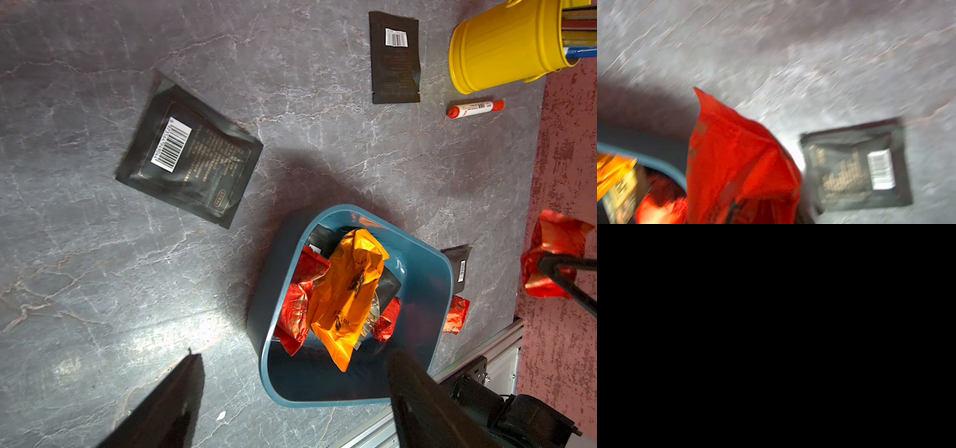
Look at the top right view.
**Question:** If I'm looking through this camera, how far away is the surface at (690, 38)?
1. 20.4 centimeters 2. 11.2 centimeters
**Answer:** 1

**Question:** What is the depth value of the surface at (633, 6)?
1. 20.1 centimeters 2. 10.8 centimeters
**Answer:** 1

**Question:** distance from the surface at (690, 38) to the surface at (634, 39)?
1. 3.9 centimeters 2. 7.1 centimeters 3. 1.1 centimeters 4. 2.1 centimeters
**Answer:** 2

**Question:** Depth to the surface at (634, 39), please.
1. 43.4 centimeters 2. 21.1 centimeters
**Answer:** 2

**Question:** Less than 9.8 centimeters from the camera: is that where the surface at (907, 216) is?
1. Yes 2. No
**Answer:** 2

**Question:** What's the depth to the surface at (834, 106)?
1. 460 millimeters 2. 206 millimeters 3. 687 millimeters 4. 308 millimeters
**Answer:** 2

